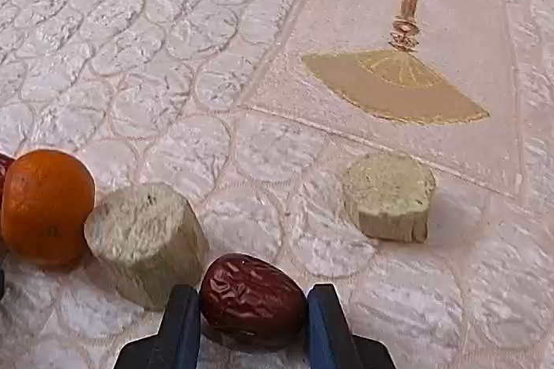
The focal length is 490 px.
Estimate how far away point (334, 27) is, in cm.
20.9
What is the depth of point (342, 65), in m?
0.191
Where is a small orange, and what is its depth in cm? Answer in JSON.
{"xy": [47, 192], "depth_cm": 12.6}
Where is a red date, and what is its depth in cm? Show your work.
Position in the image: (250, 303)
Edge pixels: (242, 347), (263, 261)
Size in pixels = √((263 − 242)² + (347 − 261)²) = 89 px
Real size ≈ 2.2 cm
Distance from the camera = focal length × real size ÷ size in pixels = 490 × 2.2 ÷ 89 = 12.1 cm
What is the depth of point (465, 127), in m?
0.164
